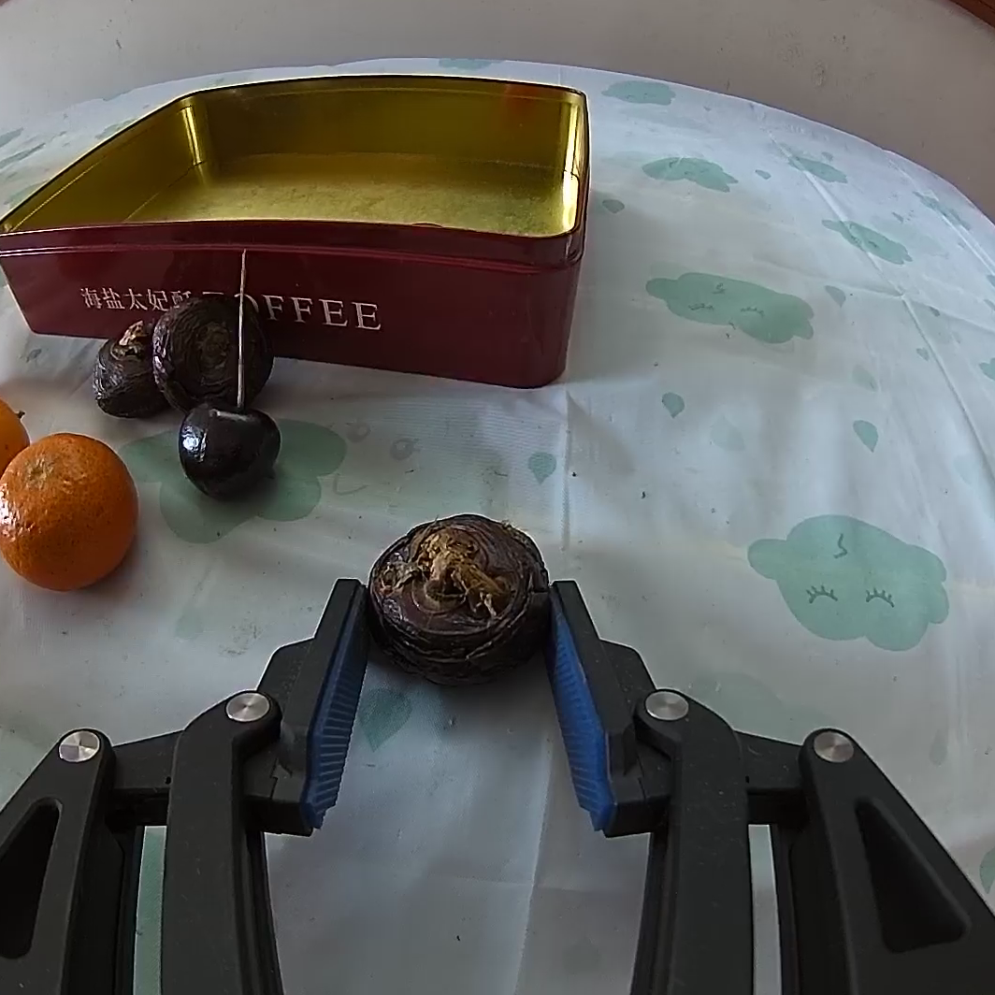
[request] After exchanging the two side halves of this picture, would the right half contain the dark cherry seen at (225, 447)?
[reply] yes
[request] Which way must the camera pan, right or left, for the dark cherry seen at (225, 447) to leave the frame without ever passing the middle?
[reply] right
